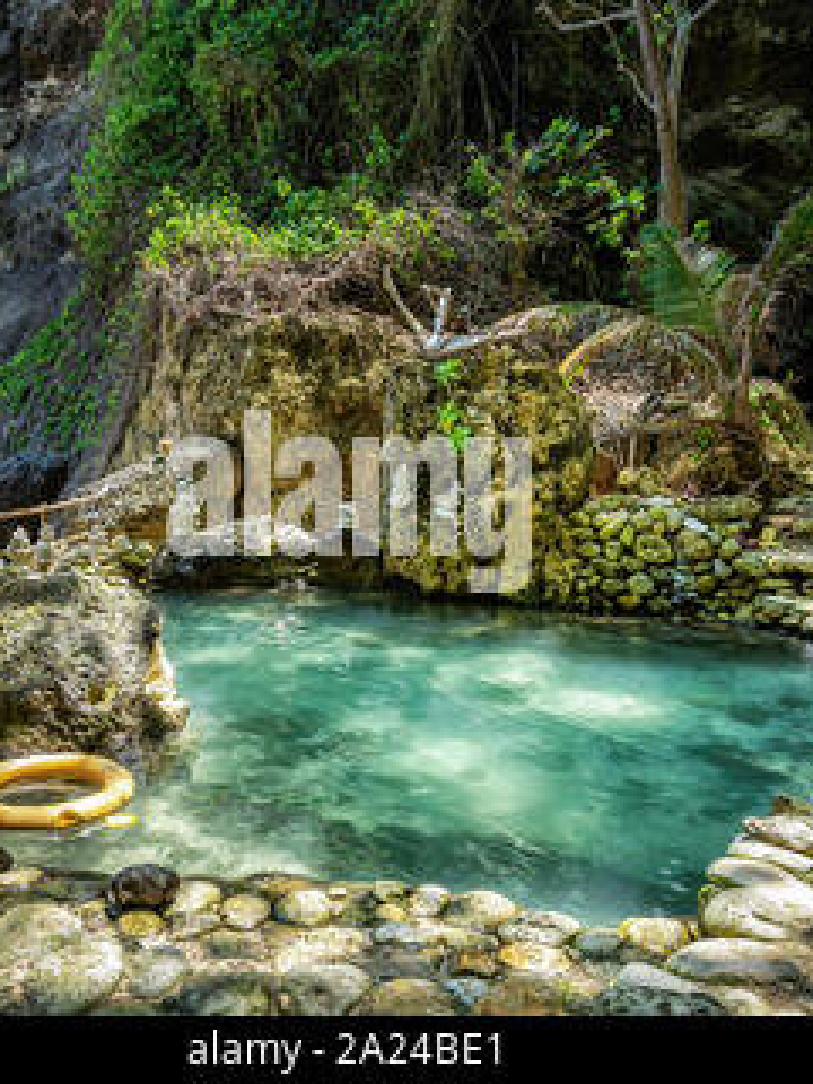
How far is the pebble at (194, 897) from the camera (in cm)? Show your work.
Edges: (165, 912), (221, 887)
Actual size ≈ 22.0 cm
Size in pixels = √((221 - 165)² + (912 - 887)²) = 61 px
Focal length ≈ 720 px
Distance from the camera = focal length × actual size / size in pixels = 720 × 22.0 / 61 = 259.7 cm
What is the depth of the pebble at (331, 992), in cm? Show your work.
Edges: (280, 988), (370, 988)
Actual size ≈ 25.3 cm
Size in pixels = 370 - 280 = 90 px
Distance from the camera = focal length × actual size / size in pixels = 720 × 25.3 / 90 = 202.4 cm
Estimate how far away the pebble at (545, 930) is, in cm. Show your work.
Edges: (502, 925), (581, 931)
Actual size ≈ 27.8 cm
Size in pixels = √((581 - 502)² + (931 - 925)²) = 79 px
Distance from the camera = focal length × actual size / size in pixels = 720 × 27.8 / 79 = 253.4 cm
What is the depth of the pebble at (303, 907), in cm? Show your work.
Edges: (275, 907), (332, 907)
Actual size ≈ 20.7 cm
Size in pixels = 332 - 275 = 57 px
Distance from the camera = focal length × actual size / size in pixels = 720 × 20.7 / 57 = 261.5 cm
